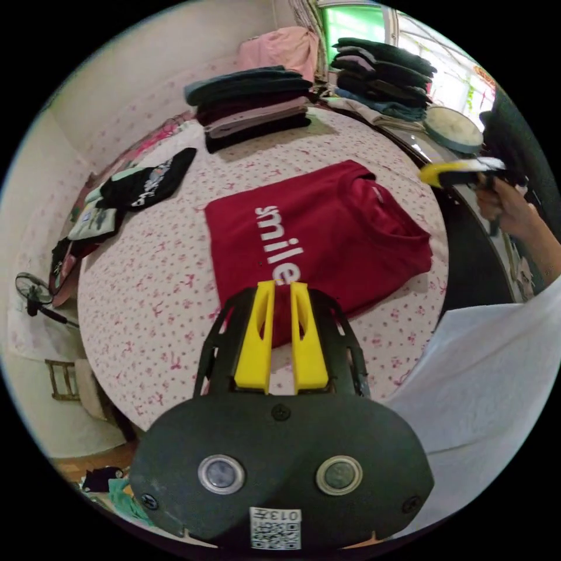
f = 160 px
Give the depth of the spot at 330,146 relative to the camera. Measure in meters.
Approximately 0.32 m.
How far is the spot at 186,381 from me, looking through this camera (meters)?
Its depth is about 0.20 m.
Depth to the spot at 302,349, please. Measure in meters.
0.07 m, roughly.
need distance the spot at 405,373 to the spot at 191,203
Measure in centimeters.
approx 49 cm
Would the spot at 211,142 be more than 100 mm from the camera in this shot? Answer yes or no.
yes
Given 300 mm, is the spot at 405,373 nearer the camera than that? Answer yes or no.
yes
